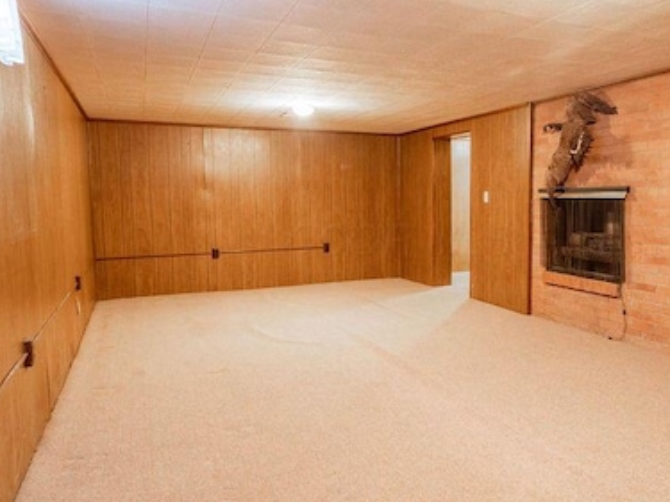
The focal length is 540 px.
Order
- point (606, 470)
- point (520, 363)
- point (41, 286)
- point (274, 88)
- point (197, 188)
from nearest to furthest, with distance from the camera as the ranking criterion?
point (606, 470) → point (41, 286) → point (520, 363) → point (274, 88) → point (197, 188)

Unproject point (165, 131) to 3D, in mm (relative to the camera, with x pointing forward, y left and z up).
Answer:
(7077, 2084, 1508)

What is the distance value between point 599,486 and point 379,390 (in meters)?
1.53

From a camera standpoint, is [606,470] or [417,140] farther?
[417,140]

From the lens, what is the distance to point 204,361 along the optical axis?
14.0 feet

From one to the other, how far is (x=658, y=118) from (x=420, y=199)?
3.80 meters

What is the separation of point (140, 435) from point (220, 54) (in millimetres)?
2406

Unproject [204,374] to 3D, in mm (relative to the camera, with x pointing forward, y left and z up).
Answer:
(3986, 895, -862)

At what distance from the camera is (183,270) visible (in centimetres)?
729

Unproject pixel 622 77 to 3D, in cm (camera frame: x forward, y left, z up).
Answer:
(412, -233, 141)

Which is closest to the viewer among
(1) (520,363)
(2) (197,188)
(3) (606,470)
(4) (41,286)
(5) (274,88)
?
(3) (606,470)

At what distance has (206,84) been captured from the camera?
4728 mm

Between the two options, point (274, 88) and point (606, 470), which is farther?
point (274, 88)

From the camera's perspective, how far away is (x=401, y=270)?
8187 millimetres

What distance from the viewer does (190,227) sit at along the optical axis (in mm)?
7286

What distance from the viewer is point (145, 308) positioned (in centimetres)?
645

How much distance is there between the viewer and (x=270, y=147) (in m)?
7.53

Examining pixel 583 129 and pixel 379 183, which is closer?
pixel 583 129

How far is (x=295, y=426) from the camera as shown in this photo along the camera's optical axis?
9.94ft

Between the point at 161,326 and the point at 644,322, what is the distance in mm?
4377

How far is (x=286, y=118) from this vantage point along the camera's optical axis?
665cm

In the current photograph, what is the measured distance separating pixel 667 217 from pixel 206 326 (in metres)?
4.20

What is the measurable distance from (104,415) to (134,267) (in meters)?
4.02
